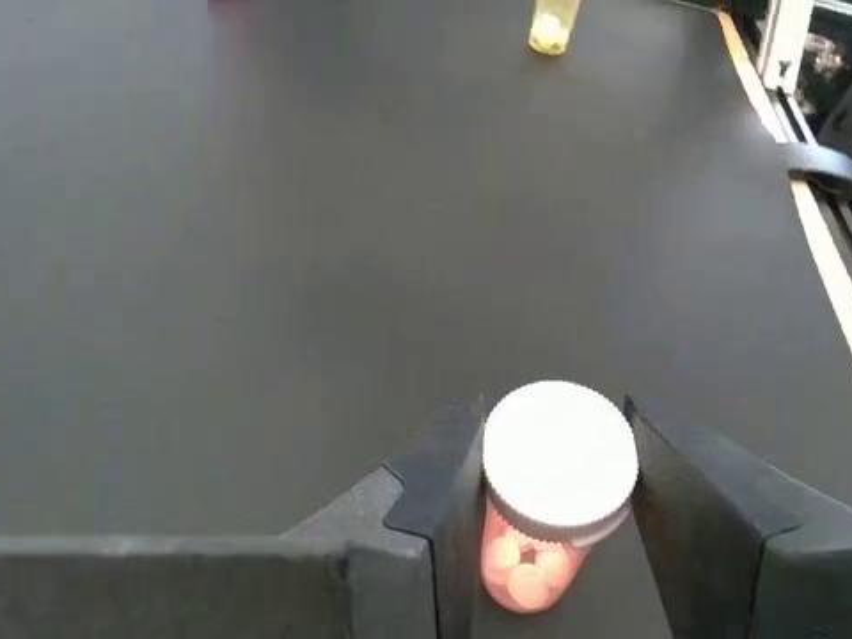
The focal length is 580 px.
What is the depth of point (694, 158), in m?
0.316
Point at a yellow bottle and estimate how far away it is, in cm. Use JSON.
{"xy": [549, 36], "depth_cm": 33.2}
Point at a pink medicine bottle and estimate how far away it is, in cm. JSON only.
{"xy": [560, 453], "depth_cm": 9.2}
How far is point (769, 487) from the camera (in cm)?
6.8
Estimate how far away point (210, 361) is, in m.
0.176
